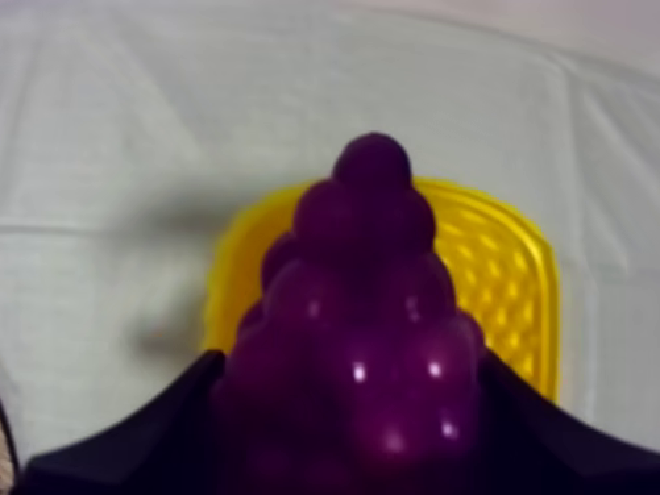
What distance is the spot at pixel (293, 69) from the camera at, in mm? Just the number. 359
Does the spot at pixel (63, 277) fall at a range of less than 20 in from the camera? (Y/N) Y
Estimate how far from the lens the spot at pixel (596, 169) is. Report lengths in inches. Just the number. 15.2
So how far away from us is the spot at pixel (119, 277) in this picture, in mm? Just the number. 318
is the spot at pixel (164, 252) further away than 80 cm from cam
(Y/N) N
